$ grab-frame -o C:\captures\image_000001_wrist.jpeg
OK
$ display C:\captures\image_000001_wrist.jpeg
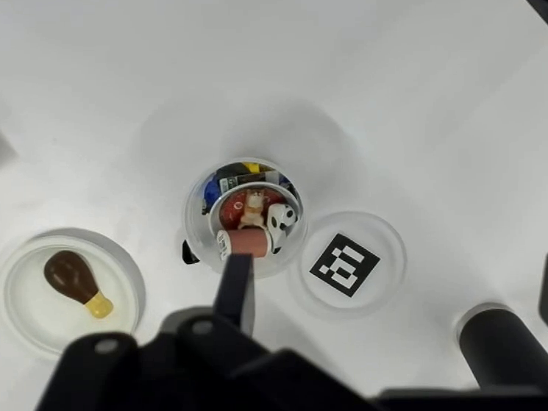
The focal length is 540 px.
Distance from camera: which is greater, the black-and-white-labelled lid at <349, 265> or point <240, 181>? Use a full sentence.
When the black-and-white-labelled lid at <349, 265> and point <240, 181> are compared by camera distance, the farther is the black-and-white-labelled lid at <349, 265>.
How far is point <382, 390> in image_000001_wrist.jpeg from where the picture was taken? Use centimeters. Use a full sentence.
The image puts point <382, 390> in image_000001_wrist.jpeg at a depth of 62.0 cm.
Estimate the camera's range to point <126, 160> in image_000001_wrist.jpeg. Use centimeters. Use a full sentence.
The range from the camera to point <126, 160> in image_000001_wrist.jpeg is 55.8 cm.
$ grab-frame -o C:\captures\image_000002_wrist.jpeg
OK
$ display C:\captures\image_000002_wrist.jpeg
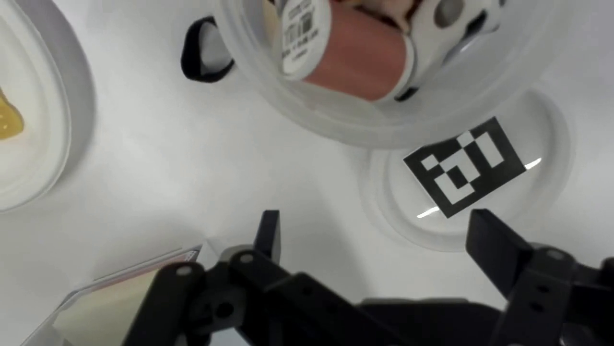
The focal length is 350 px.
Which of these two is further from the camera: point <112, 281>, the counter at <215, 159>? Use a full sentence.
When point <112, 281> and the counter at <215, 159> are compared by camera distance, the farther is point <112, 281>.
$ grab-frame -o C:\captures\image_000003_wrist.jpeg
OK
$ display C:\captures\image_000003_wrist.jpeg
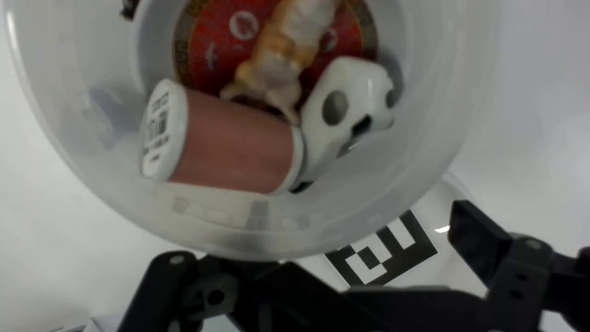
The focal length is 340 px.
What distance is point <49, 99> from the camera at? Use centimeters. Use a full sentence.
By my estimate, point <49, 99> is 8.1 cm from the camera.
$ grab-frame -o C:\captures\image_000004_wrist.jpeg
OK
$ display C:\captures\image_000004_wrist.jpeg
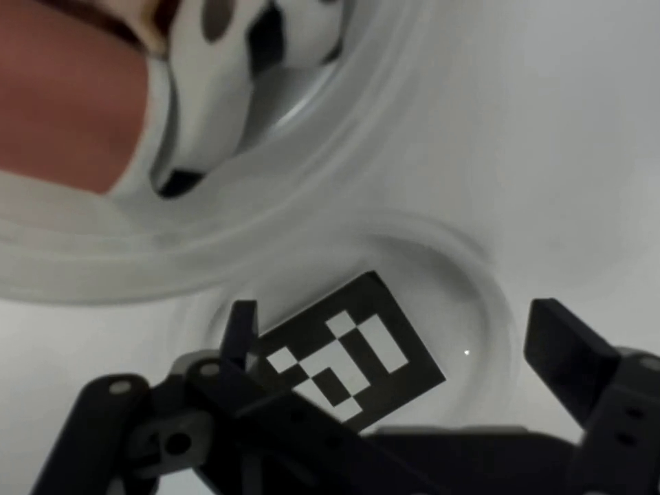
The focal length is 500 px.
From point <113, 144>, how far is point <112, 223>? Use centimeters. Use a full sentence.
Measured in 3D, the distance from point <113, 144> to point <112, 223> is 7.6 cm.
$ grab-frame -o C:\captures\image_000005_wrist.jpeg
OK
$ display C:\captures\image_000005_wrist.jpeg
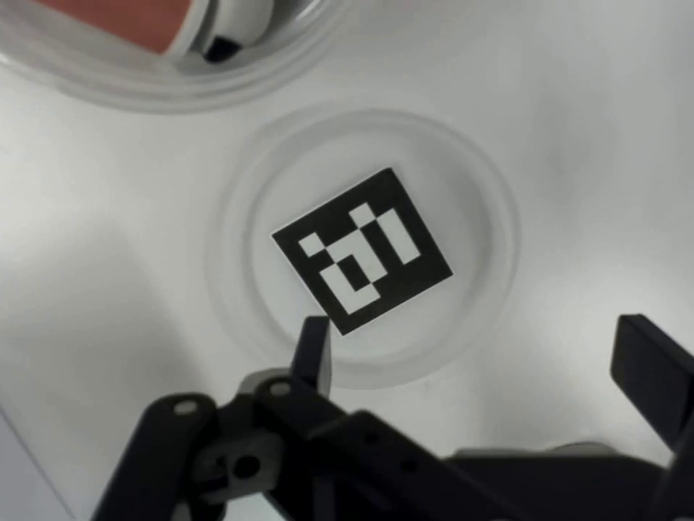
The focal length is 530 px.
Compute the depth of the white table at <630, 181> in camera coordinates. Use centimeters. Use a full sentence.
In this image, the depth of the white table at <630, 181> is roughly 21.2 cm.
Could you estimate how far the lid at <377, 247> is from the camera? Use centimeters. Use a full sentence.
The estimated depth of the lid at <377, 247> from the camera is 22.0 cm.
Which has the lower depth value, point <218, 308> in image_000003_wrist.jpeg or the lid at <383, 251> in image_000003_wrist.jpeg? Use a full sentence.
For point <218, 308> in image_000003_wrist.jpeg versus the lid at <383, 251> in image_000003_wrist.jpeg, closer to the camera is point <218, 308> in image_000003_wrist.jpeg.
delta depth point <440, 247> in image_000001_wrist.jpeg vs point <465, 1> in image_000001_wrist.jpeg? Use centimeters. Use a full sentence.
The range offset of point <440, 247> in image_000001_wrist.jpeg beyond point <465, 1> in image_000001_wrist.jpeg is 7.5 cm.
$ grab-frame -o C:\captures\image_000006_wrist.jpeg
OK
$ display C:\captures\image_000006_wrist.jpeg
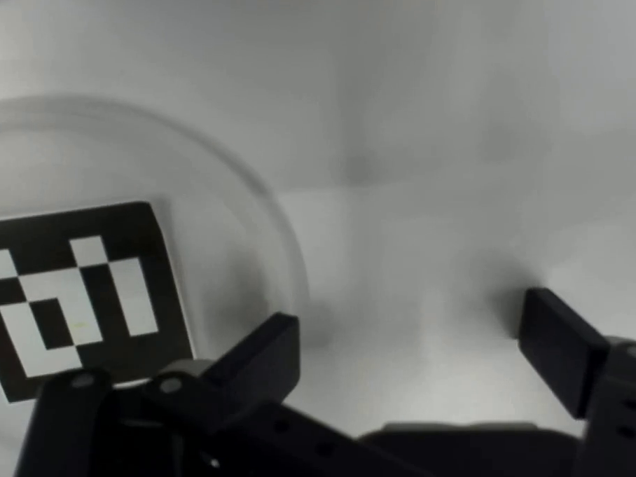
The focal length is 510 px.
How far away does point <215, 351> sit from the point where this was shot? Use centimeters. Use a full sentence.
The camera sees point <215, 351> at a depth of 15.6 cm.
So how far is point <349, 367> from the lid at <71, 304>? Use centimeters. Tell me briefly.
Straight-line distance, point <349, 367> to the lid at <71, 304>: 8.6 cm.
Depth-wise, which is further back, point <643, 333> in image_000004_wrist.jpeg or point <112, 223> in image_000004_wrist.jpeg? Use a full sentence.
As for point <643, 333> in image_000004_wrist.jpeg and point <112, 223> in image_000004_wrist.jpeg, the farther away is point <643, 333> in image_000004_wrist.jpeg.
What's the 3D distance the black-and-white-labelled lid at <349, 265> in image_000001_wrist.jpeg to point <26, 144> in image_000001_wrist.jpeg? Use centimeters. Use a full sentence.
The black-and-white-labelled lid at <349, 265> in image_000001_wrist.jpeg and point <26, 144> in image_000001_wrist.jpeg sit about 35.5 cm from each other.
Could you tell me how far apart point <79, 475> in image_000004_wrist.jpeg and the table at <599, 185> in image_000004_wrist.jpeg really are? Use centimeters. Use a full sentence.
The table at <599, 185> in image_000004_wrist.jpeg lies at a distance from point <79, 475> in image_000004_wrist.jpeg of about 16.7 cm.
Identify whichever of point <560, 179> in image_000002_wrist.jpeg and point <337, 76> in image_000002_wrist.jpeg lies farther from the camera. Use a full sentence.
Measured from the camera, the farther of point <560, 179> in image_000002_wrist.jpeg and point <337, 76> in image_000002_wrist.jpeg is point <560, 179> in image_000002_wrist.jpeg.
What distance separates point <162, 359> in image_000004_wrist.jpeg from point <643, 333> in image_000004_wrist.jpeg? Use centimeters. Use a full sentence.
As the crow flies, point <162, 359> in image_000004_wrist.jpeg to point <643, 333> in image_000004_wrist.jpeg is 17.4 cm.
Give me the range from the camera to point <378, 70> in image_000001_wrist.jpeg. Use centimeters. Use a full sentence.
The camera's distance to point <378, 70> in image_000001_wrist.jpeg comes out to 51.4 cm.
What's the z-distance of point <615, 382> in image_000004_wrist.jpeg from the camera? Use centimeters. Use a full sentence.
The distance between the lens and point <615, 382> in image_000004_wrist.jpeg is 10.6 cm.
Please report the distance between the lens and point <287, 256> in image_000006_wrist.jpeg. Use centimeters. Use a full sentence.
The camera depth at point <287, 256> in image_000006_wrist.jpeg is 14.8 cm.
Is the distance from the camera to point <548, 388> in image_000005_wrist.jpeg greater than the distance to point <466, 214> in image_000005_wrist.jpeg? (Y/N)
Y
